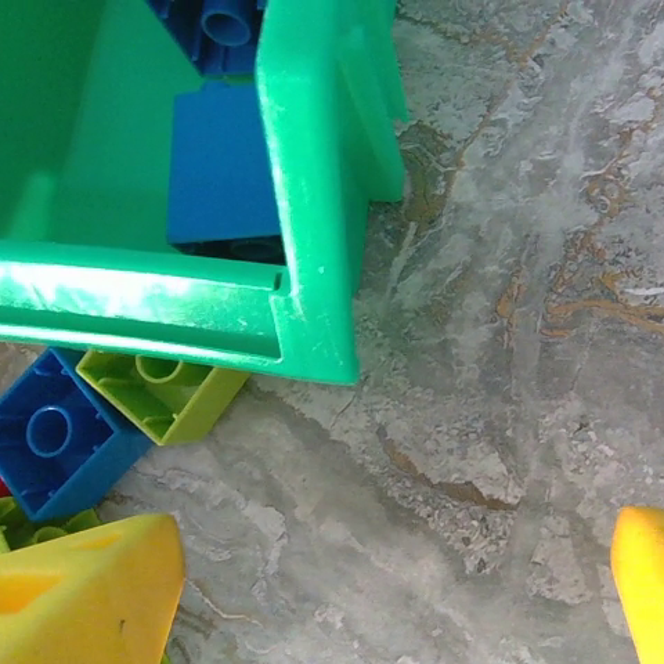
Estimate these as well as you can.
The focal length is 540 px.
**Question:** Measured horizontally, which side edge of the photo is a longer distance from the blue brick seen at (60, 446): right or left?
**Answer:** Right.

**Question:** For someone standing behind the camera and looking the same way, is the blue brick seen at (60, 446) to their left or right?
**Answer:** Left.

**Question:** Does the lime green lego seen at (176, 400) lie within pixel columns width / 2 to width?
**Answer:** No.

